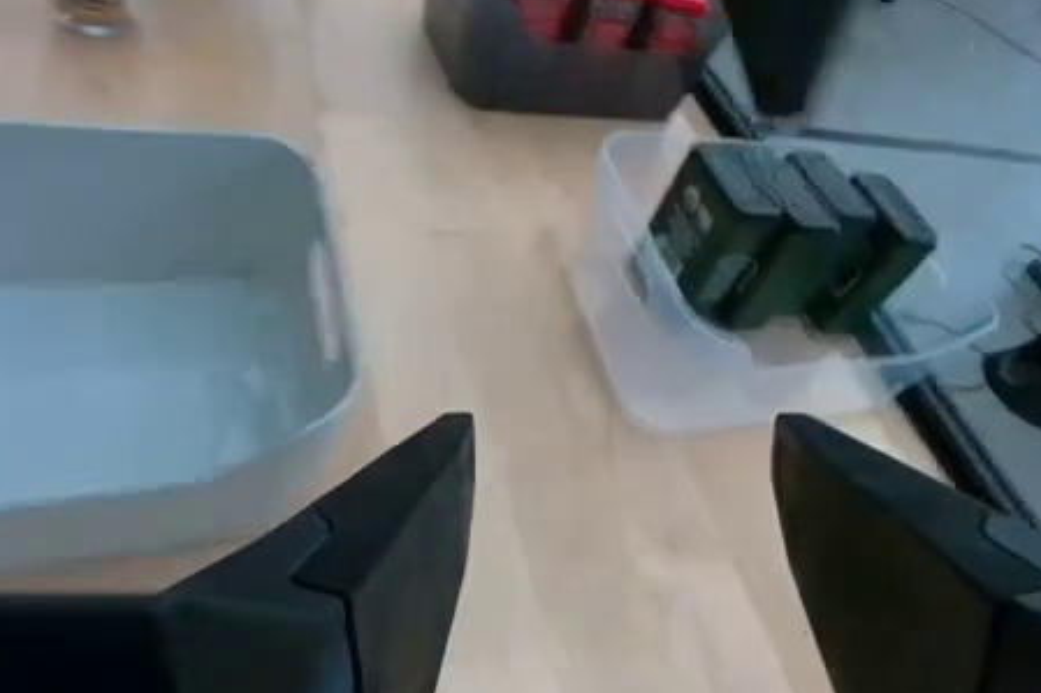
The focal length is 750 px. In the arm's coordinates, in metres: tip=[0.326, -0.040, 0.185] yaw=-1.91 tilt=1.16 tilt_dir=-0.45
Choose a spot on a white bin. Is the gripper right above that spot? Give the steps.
White bin: at (79, 367)
Spot straight below the gripper: below the picture
Offset right in the picture: about -0.157 m
Offset up in the picture: about 0.126 m
Picture right, in the arm's axes = (cos(yaw), sin(yaw)) = (cos(-1.91), sin(-1.91)) = (-0.333, -0.943)
Picture up, in the arm's axes = (-sin(yaw), cos(yaw)) = (0.943, -0.333)
Move = offset right * picture right + offset up * picture up = -0.157 * (-0.333, -0.943) + 0.126 * (0.943, -0.333) = (0.171, 0.106) m
Goal = tip + move = (0.326, -0.040) + (0.171, 0.106) = (0.497, 0.066) m
Length of the move = sqrt(0.171^2 + 0.106^2) = 0.201 m
Lined up (within 0.02 m)? 0.201 >= 0.02, so no
